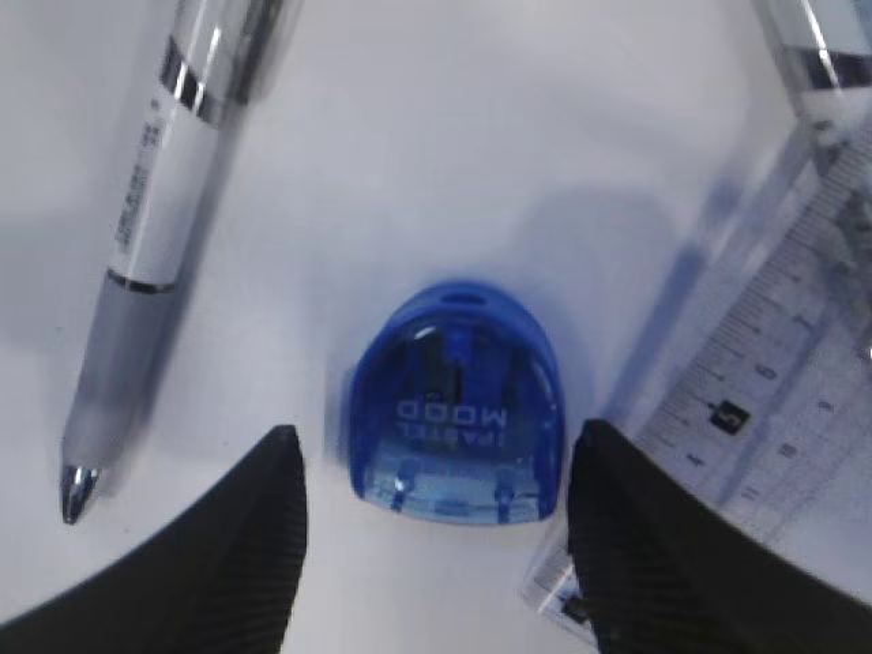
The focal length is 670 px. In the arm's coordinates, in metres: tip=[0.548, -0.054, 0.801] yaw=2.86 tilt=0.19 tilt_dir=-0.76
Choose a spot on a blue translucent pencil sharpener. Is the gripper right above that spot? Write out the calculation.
Blue translucent pencil sharpener: at (455, 412)
Where the gripper would land: (431, 441)
Gap right in the image ≈ 0.006 m
Gap up in the image ≈ 0.012 m
Image right, in the arm's axes = (cos(yaw), sin(yaw)) = (cos(2.86), sin(2.86)) = (-0.961, 0.278)
Image up, in the arm's axes = (-sin(yaw), cos(yaw)) = (-0.278, -0.961)
Move = gap right × image right + gap up × image up = 0.006 × (-0.961, 0.278) + 0.012 × (-0.278, -0.961) = (-0.009, -0.010) m
Target = tip + move = (0.548, -0.054) + (-0.009, -0.010) = (0.539, -0.064) m
Distance to move = √((-0.009)² + (-0.010)²) = 0.013 m
Lined up (within 0.02 m)? 0.013 < 0.02, so yes
